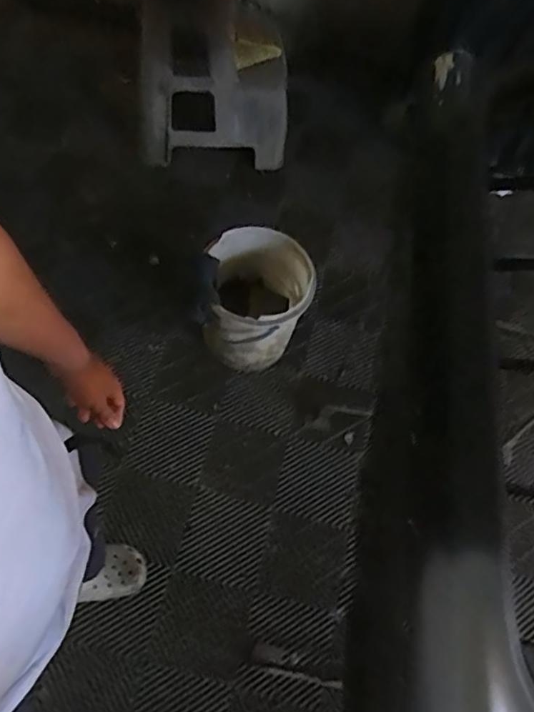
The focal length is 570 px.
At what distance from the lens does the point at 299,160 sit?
79.60 inches

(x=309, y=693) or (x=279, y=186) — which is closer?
(x=309, y=693)

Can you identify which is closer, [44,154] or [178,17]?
[178,17]

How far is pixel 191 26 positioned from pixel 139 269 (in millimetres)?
700

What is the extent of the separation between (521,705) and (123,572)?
3.416 ft

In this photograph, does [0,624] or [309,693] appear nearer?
[0,624]

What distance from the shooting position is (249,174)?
6.596ft

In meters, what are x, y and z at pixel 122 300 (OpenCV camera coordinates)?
(-0.431, -0.166, 1.676)

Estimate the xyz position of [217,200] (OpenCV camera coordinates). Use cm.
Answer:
(-17.2, -54.1, 195.2)

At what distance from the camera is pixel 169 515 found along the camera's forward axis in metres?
1.42

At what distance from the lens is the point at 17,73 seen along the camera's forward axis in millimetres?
1980

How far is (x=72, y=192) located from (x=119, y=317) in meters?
0.52

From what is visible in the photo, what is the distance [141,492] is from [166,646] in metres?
0.36

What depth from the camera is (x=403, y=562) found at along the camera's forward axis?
0.54 meters

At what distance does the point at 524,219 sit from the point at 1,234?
544 millimetres

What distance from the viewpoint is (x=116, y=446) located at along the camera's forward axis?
1478mm

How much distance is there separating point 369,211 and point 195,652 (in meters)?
1.35

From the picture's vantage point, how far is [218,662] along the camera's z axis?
1264mm

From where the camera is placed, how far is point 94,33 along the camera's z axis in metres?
1.98

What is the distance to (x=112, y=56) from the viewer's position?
1.95 metres

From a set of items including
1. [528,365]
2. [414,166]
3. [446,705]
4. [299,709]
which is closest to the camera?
[446,705]

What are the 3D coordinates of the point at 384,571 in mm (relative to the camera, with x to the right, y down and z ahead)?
(114, 208, 557)

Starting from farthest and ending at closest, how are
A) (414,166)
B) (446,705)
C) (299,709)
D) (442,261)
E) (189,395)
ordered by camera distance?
(189,395) > (299,709) > (414,166) > (442,261) > (446,705)
